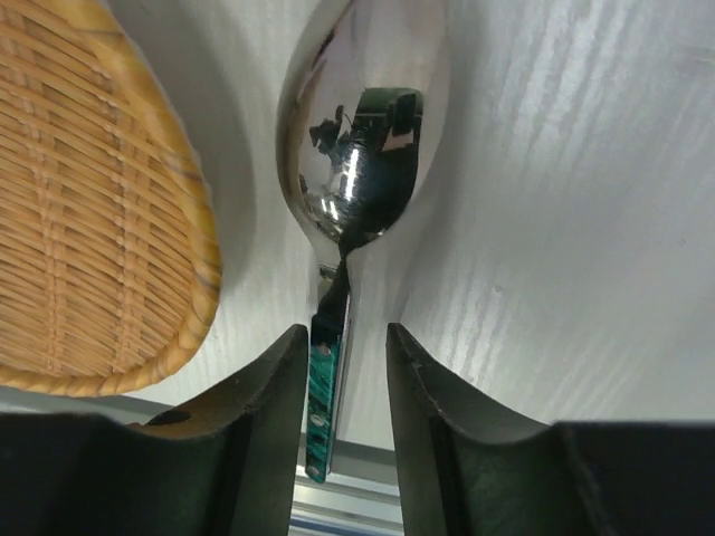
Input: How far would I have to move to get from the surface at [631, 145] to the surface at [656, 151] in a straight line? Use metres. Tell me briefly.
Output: approx 0.006 meters
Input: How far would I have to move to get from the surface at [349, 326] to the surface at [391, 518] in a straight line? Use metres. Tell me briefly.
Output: approx 0.148 meters
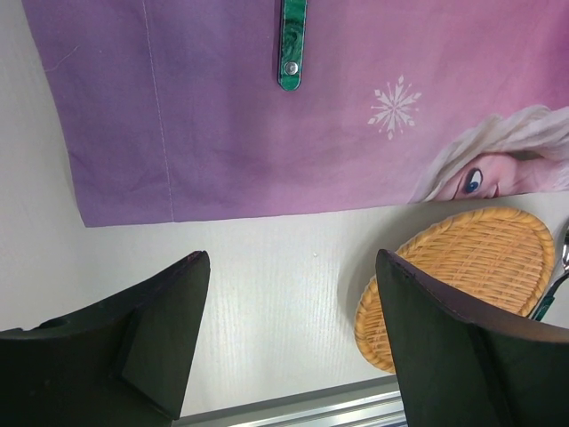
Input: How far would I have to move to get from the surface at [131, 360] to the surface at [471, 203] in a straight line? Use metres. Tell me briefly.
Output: approx 0.255 meters
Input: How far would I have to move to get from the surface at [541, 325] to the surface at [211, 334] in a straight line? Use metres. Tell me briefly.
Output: approx 0.240 meters
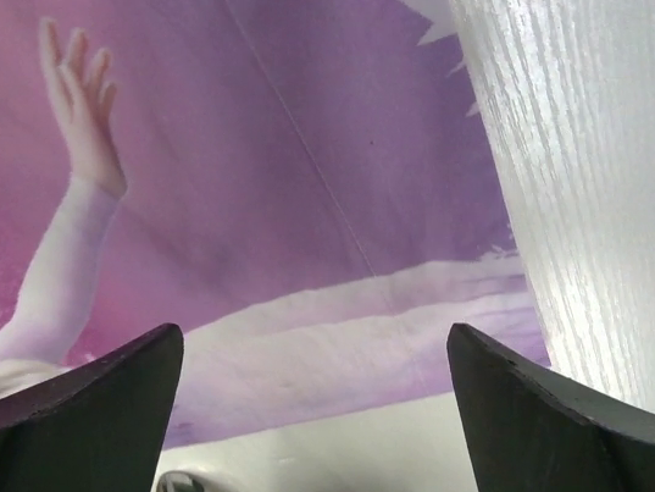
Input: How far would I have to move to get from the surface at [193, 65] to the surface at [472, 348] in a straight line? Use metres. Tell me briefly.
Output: approx 0.103 meters
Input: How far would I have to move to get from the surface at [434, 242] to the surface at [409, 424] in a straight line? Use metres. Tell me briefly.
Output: approx 0.095 meters
